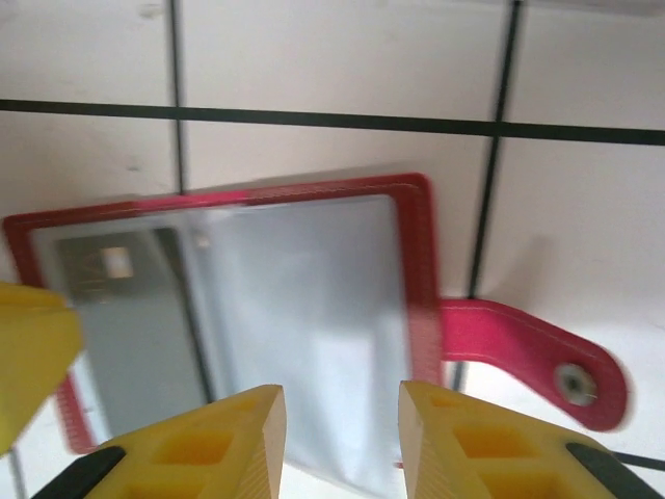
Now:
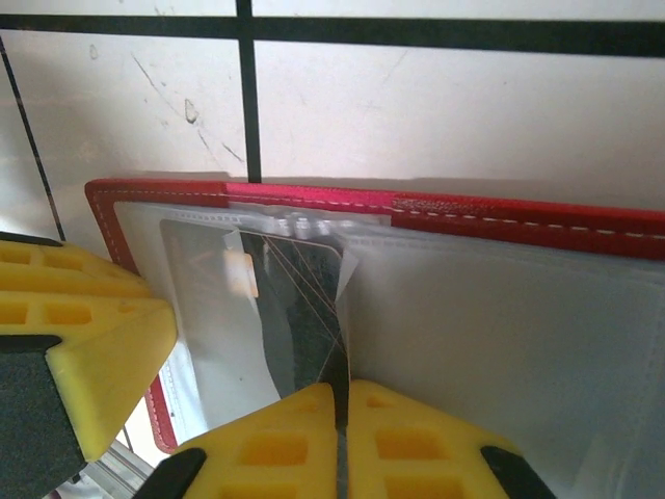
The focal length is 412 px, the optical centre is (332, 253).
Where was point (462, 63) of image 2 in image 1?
[296, 133]
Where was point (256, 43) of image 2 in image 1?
[182, 122]
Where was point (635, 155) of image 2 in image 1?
[372, 170]
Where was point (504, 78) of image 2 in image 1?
[316, 139]
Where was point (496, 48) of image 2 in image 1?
[310, 126]
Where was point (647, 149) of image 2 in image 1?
[376, 167]
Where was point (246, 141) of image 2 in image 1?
[174, 179]
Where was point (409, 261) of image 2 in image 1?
[281, 236]
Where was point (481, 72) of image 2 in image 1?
[305, 137]
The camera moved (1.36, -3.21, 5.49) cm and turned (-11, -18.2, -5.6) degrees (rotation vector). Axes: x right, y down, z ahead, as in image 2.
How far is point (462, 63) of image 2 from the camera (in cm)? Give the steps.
Match in image 1: (296, 133)
Lens distortion: small
Corrected for the turn = (296, 133) rotated by (11, 18.2, 5.6) degrees = (449, 39)
Parallax in y = 39 − 63 = -24 px
Pixels from centre = 39 − 253 = -214 px
Depth = (focal length × move down − pixels from centre × move ahead) ÷ parallax = (412 × (-3.21) − (-214) × 5.49) ÷ (-24) = (-1322.52 − (-1174.86)) ÷ (-24) = -147.66 ÷ (-24) = 6.2 cm
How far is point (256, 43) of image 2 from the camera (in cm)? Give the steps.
Match in image 1: (182, 122)
Lens distortion: small
Corrected for the turn = (182, 122) rotated by (11, 18.2, 5.6) degrees = (330, 30)
Parallax in x = 330 − 256 = 74 px
Pixels from centre = 330 − 332 = -2 px
Depth = (focal length × move right − pixels from centre × move ahead) ÷ parallax = (412 × 1.36 − (-2) × 5.49) ÷ 74 = (560.32 − (-10.98)) ÷ 74 = 571.3 ÷ 74 = 7.7 cm
